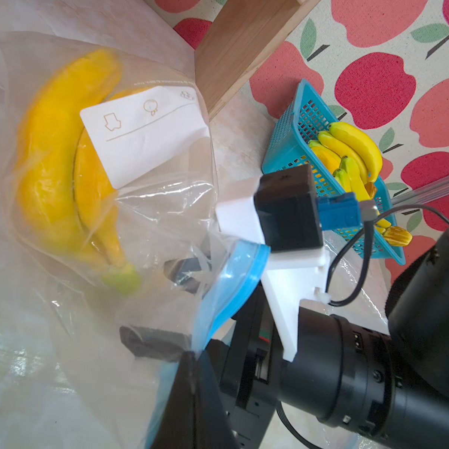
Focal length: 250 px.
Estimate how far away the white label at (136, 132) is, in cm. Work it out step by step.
Physical span ≈ 7.3 cm
Edges: (96, 151), (198, 103)
Span in the image = √((198 - 96)² + (151 - 103)²) = 113 px
Depth = focal length × physical span / span in the image = 250 × 7.3 / 113 = 16.2 cm
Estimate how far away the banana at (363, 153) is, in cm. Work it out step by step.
Physical span ≈ 14.2 cm
Edges: (341, 122), (378, 175)
Span in the image = √((378 - 341)² + (175 - 122)²) = 65 px
Depth = focal length × physical span / span in the image = 250 × 14.2 / 65 = 54.6 cm
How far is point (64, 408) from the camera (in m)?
0.185
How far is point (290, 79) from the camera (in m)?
0.587
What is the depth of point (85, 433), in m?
0.187
